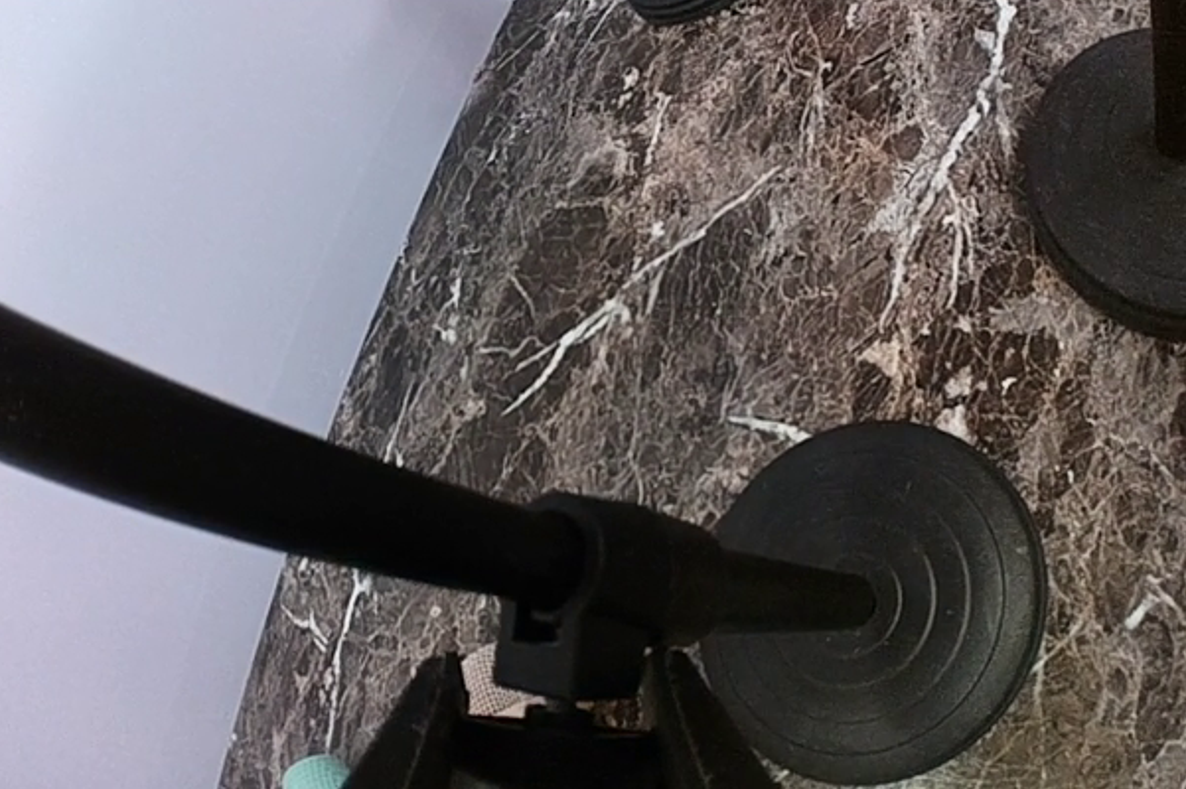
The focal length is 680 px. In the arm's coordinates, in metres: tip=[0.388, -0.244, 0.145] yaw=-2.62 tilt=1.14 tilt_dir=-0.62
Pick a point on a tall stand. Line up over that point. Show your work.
Tall stand: at (1106, 135)
Going straight down, the gripper lands at: (829, 666)
Gap right in the picture ≈ 0.130 m
Gap up in the picture ≈ 0.125 m
Picture right, in the arm's axes = (cos(yaw), sin(yaw)) = (cos(-2.62), sin(-2.62)) = (-0.867, -0.498)
Picture up, in the arm's axes = (-sin(yaw), cos(yaw)) = (0.498, -0.867)
Move = gap right × picture right + gap up × picture up = 0.130 × (-0.867, -0.498) + 0.125 × (0.498, -0.867) = (-0.050, -0.173) m
Goal = tip + move = (0.388, -0.244) + (-0.050, -0.173) = (0.338, -0.417) m
Length of the move = √((-0.050)² + (-0.173)²) = 0.180 m
Lined up already (within 0.02 m)? 0.180 ≥ 0.02, so no
